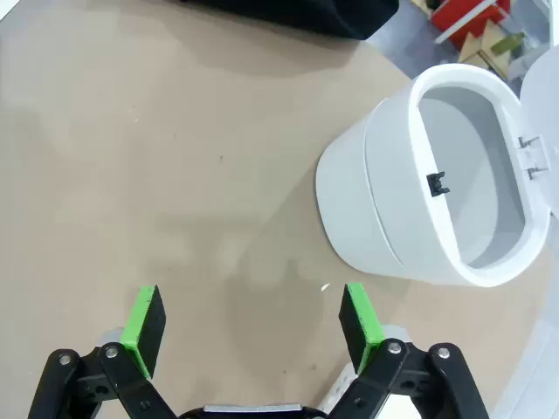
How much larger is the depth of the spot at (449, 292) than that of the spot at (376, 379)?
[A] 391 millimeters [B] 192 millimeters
B
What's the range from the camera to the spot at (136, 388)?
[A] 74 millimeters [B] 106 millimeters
A
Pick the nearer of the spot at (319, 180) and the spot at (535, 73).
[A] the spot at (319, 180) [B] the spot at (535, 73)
B
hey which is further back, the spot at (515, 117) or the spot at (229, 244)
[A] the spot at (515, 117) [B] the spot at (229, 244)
B
